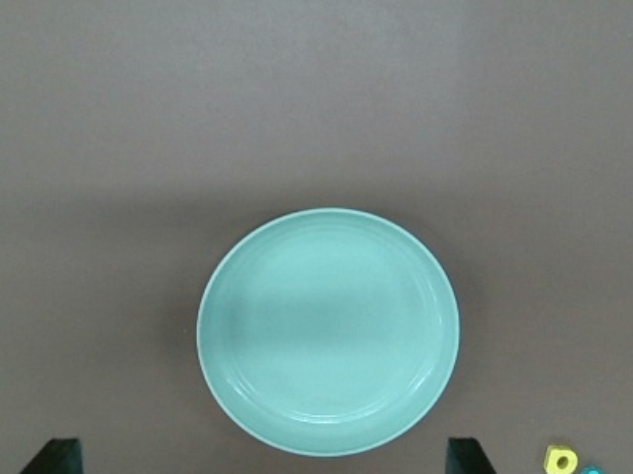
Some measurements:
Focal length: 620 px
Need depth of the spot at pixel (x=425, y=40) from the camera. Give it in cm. around 44.7 centimetres
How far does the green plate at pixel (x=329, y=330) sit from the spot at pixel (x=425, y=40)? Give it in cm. around 23.2 centimetres
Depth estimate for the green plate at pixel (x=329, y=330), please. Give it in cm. around 48.7 centimetres
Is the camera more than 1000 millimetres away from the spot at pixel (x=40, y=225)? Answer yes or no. no
